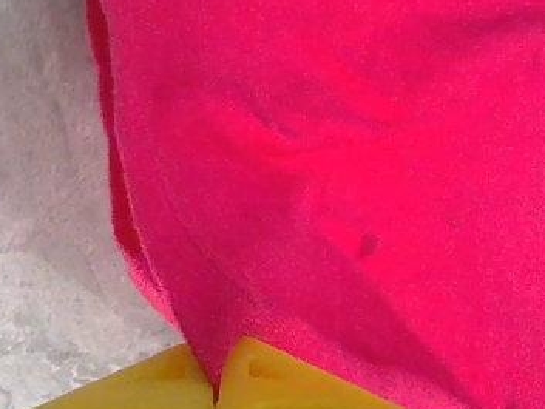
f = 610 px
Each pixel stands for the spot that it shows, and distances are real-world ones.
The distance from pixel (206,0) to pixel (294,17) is 4.3 centimetres.
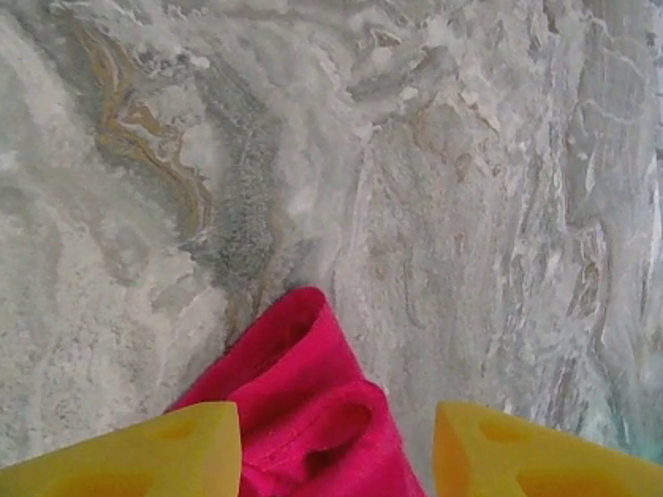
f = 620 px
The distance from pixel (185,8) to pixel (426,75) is 12.8 centimetres.
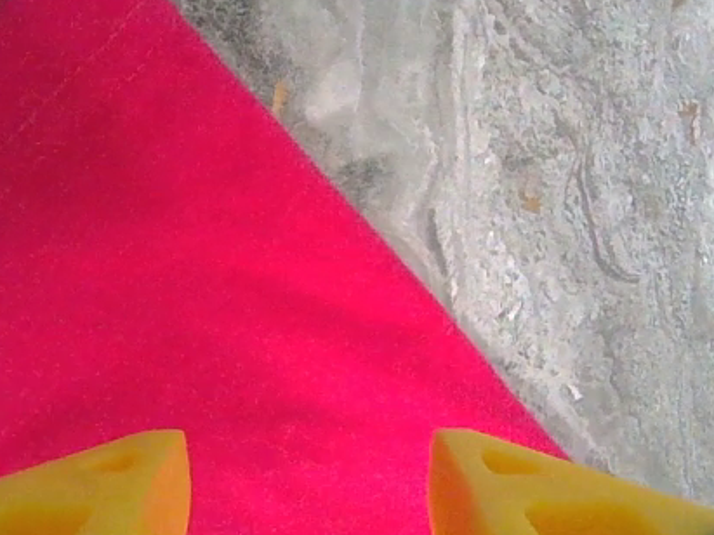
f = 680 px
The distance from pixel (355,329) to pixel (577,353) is 8.1 centimetres.
